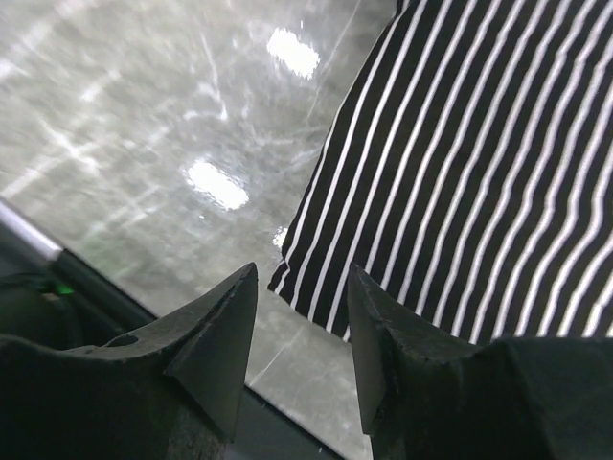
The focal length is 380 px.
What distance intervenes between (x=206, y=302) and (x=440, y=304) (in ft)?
0.45

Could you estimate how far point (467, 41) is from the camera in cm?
18.2

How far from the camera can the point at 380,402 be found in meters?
0.07

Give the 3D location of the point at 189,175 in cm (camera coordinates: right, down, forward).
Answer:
(-6.9, -2.9, 20.9)

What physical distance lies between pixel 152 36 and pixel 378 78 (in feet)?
0.41

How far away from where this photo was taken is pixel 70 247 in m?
0.22

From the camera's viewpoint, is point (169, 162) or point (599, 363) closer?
point (599, 363)

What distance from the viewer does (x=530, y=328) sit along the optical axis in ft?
0.64

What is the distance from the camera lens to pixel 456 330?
0.20 metres

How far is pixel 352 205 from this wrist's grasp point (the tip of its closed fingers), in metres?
0.06

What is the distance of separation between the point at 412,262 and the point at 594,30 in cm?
13.8

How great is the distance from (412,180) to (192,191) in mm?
119

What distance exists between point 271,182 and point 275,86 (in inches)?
1.98

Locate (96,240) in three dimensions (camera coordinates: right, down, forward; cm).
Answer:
(-12.9, 0.7, 22.1)

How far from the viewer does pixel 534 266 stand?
0.625 feet

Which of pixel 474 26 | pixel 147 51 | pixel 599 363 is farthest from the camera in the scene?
pixel 147 51

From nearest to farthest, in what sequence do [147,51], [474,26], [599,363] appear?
[599,363] → [474,26] → [147,51]

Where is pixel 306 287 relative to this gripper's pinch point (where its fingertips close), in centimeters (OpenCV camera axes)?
(0.1, 1.5, 5.9)

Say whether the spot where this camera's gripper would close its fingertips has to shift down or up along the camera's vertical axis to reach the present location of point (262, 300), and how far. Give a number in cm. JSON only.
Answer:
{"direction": "down", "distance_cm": 2.2}

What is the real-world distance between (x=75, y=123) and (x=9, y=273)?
96mm

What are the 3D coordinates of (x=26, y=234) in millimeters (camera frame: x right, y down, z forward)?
(-172, 4, 223)

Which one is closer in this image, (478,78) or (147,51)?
(478,78)

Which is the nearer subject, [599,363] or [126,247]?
[599,363]

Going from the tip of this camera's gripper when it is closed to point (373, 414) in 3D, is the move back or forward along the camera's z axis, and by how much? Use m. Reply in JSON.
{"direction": "back", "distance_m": 0.065}

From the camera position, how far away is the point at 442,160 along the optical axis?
18.9cm

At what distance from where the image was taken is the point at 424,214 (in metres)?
0.19

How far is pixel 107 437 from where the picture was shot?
2.03 inches
